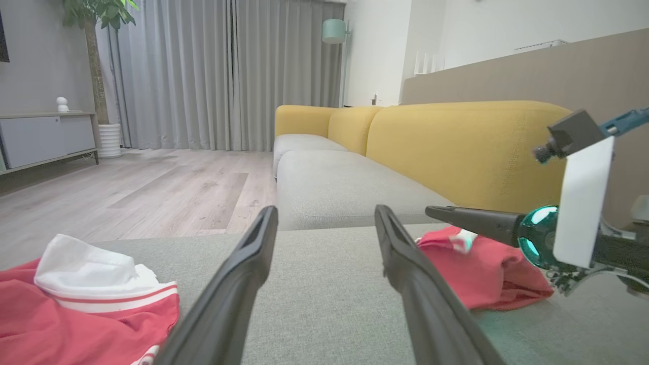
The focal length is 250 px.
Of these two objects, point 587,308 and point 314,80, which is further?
point 314,80

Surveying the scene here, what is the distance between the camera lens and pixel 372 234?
0.48 m

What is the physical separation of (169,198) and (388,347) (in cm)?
174.4

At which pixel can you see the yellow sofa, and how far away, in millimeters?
(456, 146), 879 millimeters

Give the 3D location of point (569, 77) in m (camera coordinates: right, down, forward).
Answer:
(0.821, -0.390, 0.789)

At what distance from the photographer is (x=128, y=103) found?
313.1 centimetres

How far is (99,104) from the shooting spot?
99.06 inches

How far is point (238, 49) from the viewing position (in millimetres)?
3233

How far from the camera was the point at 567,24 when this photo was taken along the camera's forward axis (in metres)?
1.00

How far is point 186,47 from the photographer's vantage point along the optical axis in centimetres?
310.6

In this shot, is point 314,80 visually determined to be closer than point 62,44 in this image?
No

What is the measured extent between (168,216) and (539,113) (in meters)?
1.67

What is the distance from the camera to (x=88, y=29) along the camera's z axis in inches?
90.81

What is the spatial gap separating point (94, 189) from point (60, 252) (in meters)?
1.97

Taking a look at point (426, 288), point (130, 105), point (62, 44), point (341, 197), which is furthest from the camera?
point (130, 105)

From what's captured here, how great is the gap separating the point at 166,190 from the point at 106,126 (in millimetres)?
1530

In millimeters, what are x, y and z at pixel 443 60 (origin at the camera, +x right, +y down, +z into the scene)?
(879, -984, 1800)

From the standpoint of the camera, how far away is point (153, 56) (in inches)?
120.32
